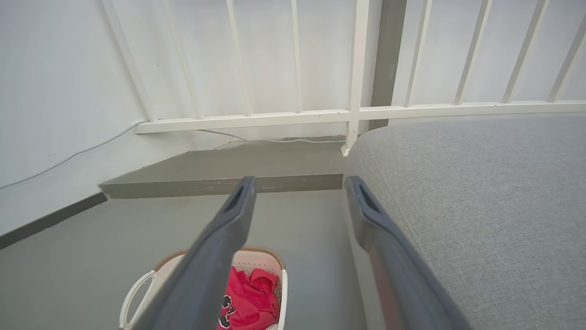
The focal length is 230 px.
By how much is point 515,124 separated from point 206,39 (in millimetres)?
1032

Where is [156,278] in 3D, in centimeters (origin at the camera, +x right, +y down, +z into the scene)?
(-27.5, 23.3, 44.8)

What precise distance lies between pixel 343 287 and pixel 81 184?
97.4 centimetres

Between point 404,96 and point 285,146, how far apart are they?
56.2 centimetres

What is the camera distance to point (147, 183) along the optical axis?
2.770ft

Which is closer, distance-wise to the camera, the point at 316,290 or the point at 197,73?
the point at 316,290

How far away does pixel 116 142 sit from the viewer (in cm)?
83.7

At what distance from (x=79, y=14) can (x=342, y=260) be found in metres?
1.069

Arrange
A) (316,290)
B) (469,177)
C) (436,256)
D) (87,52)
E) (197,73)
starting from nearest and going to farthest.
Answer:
1. (436,256)
2. (469,177)
3. (316,290)
4. (87,52)
5. (197,73)

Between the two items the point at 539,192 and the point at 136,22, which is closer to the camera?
the point at 539,192

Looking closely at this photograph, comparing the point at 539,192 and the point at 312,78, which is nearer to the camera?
the point at 539,192

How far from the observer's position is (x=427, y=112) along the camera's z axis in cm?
81.2

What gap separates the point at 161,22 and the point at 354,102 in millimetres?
762

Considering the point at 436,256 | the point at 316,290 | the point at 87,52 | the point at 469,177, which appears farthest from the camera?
the point at 87,52

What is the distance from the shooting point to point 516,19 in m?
0.694

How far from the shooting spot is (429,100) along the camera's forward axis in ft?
2.872

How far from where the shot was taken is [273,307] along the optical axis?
1.426 feet

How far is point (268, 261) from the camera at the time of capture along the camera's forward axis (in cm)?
48.1

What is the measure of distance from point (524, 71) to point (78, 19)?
1500mm

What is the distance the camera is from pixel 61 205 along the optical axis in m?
0.786

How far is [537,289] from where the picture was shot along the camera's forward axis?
0.605ft

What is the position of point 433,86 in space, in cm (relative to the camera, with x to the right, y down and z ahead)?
(54.5, -29.9, 84.8)

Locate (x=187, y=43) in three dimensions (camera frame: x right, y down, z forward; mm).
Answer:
(-420, -485, 882)
